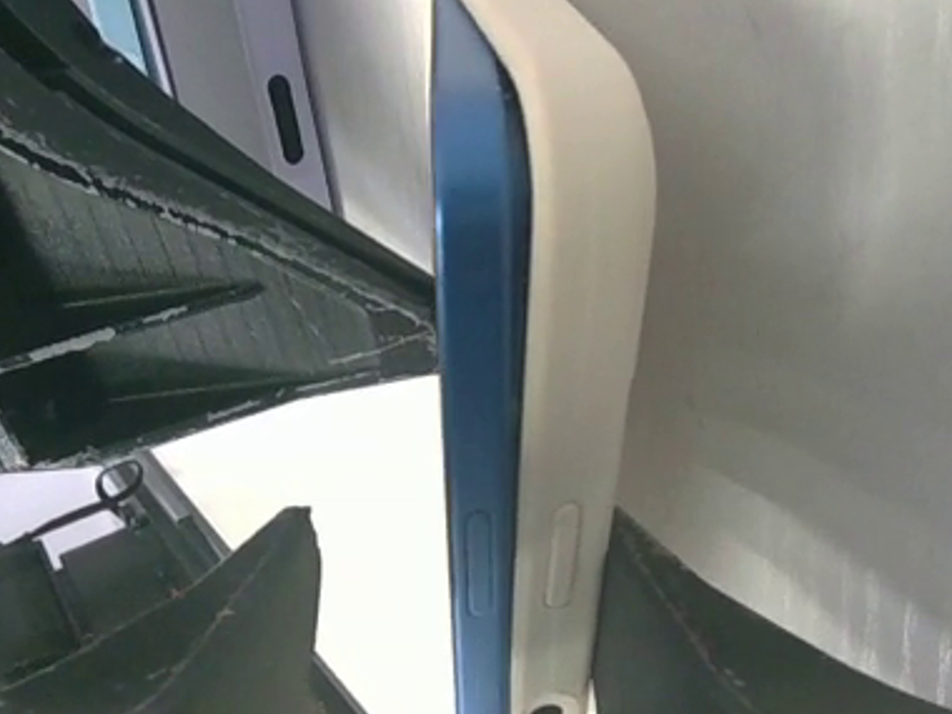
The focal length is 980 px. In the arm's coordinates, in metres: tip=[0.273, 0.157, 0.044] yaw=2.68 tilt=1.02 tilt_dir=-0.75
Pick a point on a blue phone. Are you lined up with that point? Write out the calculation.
Blue phone: at (482, 146)
Where the gripper would land, going straight down: (623, 449)
Offset right in the image ≈ 0.012 m, ignoring height (the point only appears left of the landing spot because of the viewpoint)
Offset up in the image ≈ 0.064 m
Image right, in the arm's axes = (cos(yaw), sin(yaw)) = (cos(2.68), sin(2.68)) = (-0.895, 0.445)
Image up, in the arm's axes = (-sin(yaw), cos(yaw)) = (-0.445, -0.895)
Move = offset right · image right + offset up · image up = 0.012 · (-0.895, 0.445) + 0.064 · (-0.445, -0.895) = (-0.039, -0.052) m
New position = tip + move = (0.273, 0.157) + (-0.039, -0.052) = (0.234, 0.105) m
Length of the move = √((-0.039)² + (-0.052)²) = 0.065 m
Lined up (within 0.02 m)? 0.065 ≥ 0.02, so no
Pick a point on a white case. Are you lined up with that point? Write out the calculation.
White case: at (592, 161)
Where the gripper would land, going straight down: (623, 449)
Offset right in the image ≈ 0.021 m, ignoring height (the point only appears left of the landing spot because of the viewpoint)
Offset up in the image ≈ 0.064 m
Image right, in the arm's axes = (cos(yaw), sin(yaw)) = (cos(2.68), sin(2.68)) = (-0.895, 0.445)
Image up, in the arm's axes = (-sin(yaw), cos(yaw)) = (-0.445, -0.895)
Move = offset right · image right + offset up · image up = 0.021 · (-0.895, 0.445) + 0.064 · (-0.445, -0.895) = (-0.047, -0.048) m
New position = tip + move = (0.273, 0.157) + (-0.047, -0.048) = (0.226, 0.109) m
Length of the move = √((-0.047)² + (-0.048)²) = 0.067 m
Lined up (within 0.02 m)? 0.067 ≥ 0.02, so no
